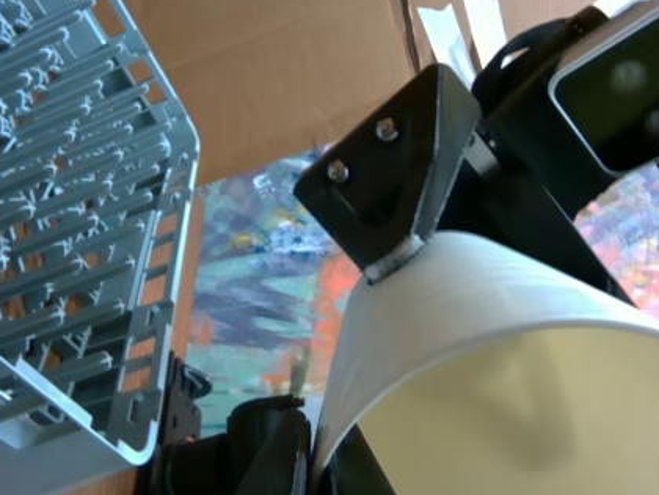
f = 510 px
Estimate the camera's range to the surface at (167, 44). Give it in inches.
Close to 30 inches.

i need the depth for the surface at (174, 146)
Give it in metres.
The camera is 0.68 metres from the surface at (174, 146).

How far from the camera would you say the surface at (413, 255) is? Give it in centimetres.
Approximately 12 centimetres.

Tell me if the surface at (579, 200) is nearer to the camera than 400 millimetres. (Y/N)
Y

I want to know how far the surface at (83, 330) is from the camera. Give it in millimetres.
The depth is 424 millimetres.

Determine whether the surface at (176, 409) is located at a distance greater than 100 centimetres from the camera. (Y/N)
N

